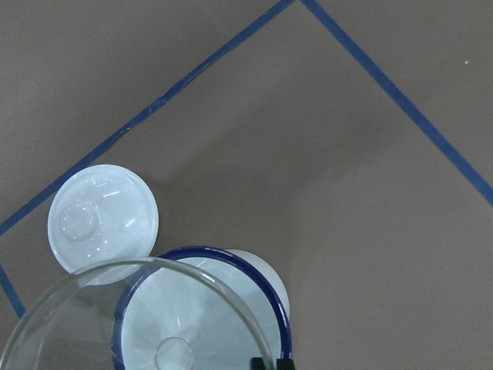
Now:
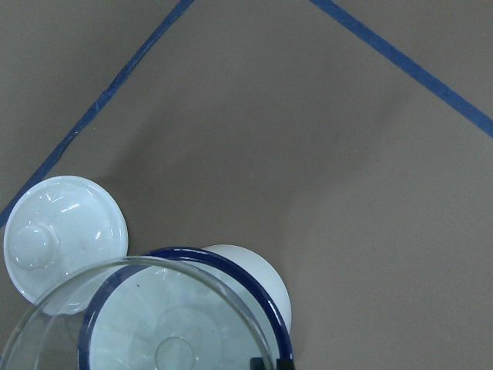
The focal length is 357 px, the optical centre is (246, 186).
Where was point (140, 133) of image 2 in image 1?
[184, 140]
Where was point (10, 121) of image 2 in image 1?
[71, 108]
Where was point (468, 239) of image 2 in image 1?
[452, 283]
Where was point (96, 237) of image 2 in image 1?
[132, 223]
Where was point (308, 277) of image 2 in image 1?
[309, 291]
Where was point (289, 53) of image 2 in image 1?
[325, 96]
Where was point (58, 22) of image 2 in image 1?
[128, 30]
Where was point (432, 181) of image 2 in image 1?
[430, 228]
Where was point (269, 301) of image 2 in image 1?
[279, 304]
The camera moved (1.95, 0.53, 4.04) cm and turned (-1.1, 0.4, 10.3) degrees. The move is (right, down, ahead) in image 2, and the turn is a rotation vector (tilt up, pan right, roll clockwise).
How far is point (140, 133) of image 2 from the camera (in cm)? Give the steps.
In image 1: (184, 140)
Lens distortion: small
Without the rotation = (184, 140) rotated by (1.1, -0.4, -10.3) degrees = (173, 145)
Shift in x = 173 - 140 = 33 px
Pixels from centre = 173 - 246 = -73 px
Depth = (focal length × move right - pixels from centre × move ahead) / shift = (357 × 1.95 - (-73) × 4.04) / 33 = (696.15 - (-294.92)) / 33 = 991.07 / 33 = 30.0 cm
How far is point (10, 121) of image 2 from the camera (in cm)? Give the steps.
In image 1: (71, 108)
Lens distortion: small
Without the rotation = (71, 108) rotated by (1.1, -0.4, -10.3) degrees = (55, 134)
Shift in x = 55 - 10 = 45 px
Pixels from centre = 55 - 246 = -191 px
Depth = (focal length × move right - pixels from centre × move ahead) / shift = (357 × 1.95 - (-191) × 4.04) / 45 = (696.15 - (-771.64)) / 45 = 1467.79 / 45 = 32.6 cm
